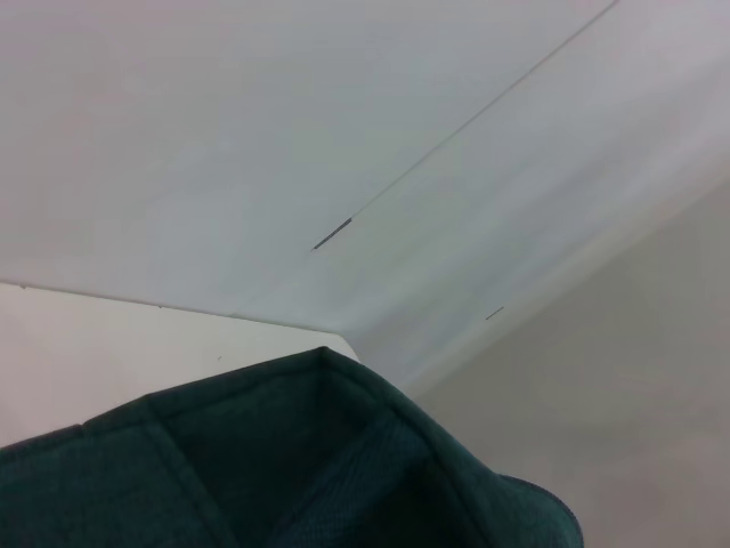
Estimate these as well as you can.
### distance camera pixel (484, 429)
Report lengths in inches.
65.1

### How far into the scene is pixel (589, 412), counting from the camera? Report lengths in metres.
1.589

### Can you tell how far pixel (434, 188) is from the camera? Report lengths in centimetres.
64.6

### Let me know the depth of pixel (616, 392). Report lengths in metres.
1.576

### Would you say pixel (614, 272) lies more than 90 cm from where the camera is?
yep

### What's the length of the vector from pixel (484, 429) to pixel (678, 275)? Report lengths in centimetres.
55.8

